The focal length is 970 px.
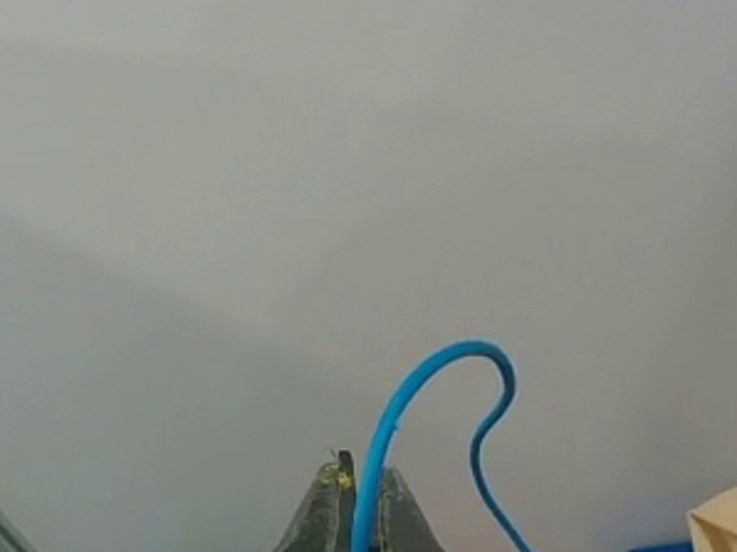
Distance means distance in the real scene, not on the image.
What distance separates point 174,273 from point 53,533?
39.8 cm

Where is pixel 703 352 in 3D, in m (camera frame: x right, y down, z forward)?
(0.272, 0.063, 0.780)

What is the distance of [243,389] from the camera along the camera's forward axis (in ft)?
2.932

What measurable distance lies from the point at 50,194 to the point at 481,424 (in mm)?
418

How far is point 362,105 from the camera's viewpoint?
0.730 m

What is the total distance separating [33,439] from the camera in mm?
981

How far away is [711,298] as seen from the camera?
0.754m

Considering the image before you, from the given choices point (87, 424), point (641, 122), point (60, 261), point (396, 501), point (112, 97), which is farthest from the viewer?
point (87, 424)

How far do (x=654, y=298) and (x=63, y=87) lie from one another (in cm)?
49.4

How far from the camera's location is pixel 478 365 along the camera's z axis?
0.831m

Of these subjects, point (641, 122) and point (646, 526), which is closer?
point (641, 122)

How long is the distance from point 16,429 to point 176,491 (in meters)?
0.176

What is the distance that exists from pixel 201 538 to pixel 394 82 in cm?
54.7

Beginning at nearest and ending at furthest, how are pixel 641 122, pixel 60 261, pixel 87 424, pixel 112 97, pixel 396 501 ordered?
pixel 396 501 → pixel 641 122 → pixel 112 97 → pixel 60 261 → pixel 87 424

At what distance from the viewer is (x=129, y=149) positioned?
0.788 metres

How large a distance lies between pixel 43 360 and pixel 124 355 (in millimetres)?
88

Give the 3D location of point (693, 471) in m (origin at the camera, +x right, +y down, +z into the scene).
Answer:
(0.288, 0.174, 0.843)

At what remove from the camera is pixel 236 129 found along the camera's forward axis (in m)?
0.762

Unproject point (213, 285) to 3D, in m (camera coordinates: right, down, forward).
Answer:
(-0.134, 0.010, 0.841)

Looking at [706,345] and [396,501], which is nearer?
[396,501]

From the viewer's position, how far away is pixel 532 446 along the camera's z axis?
0.863 m

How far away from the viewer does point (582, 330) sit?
2.595 ft

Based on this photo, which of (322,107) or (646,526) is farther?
(646,526)
